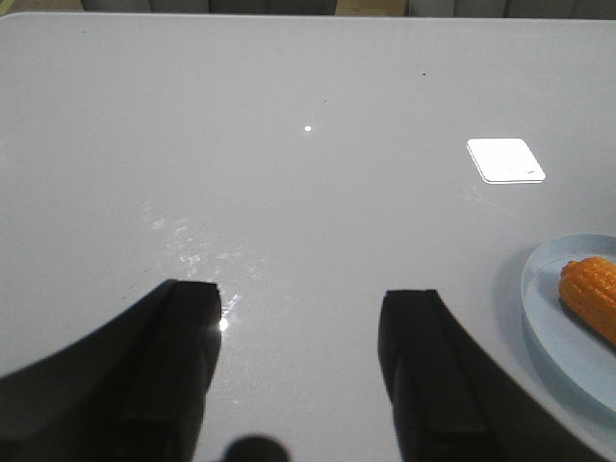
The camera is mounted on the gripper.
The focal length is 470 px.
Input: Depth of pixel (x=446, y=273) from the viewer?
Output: That's 43.7 centimetres.
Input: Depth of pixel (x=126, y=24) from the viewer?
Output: That's 75.0 centimetres.
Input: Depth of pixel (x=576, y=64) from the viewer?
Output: That's 73.6 centimetres.
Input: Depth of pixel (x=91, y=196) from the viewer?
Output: That's 48.3 centimetres.
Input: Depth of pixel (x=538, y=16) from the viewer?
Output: That's 100.5 centimetres.
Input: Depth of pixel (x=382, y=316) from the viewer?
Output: That's 11.0 centimetres.
